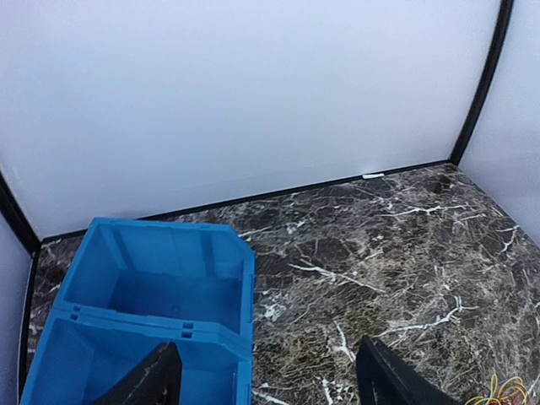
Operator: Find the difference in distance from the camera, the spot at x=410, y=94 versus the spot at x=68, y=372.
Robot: 33.7 centimeters.
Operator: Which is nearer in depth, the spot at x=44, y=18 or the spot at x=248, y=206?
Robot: The spot at x=44, y=18.
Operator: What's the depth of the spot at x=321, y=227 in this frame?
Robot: 54.1 centimeters.
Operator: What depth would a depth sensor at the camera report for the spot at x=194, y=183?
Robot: 55.7 centimeters.
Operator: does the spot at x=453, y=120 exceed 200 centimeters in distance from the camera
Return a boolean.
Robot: False
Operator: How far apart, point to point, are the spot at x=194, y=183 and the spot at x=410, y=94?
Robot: 53.1 centimeters.
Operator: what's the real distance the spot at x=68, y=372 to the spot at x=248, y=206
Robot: 43.2 centimeters.
